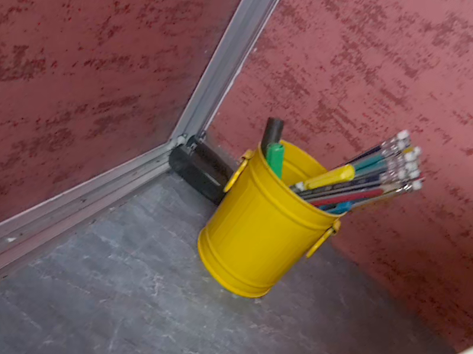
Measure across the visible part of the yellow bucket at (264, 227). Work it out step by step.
Actual span: about 14.7 cm
Edge pixels: (208, 270), (321, 164)
Apparent span = sqrt((321 - 208)^2 + (270 - 164)^2) = 155 px
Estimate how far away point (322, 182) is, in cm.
33.0
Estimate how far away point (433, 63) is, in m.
0.450
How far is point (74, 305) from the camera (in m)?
0.292
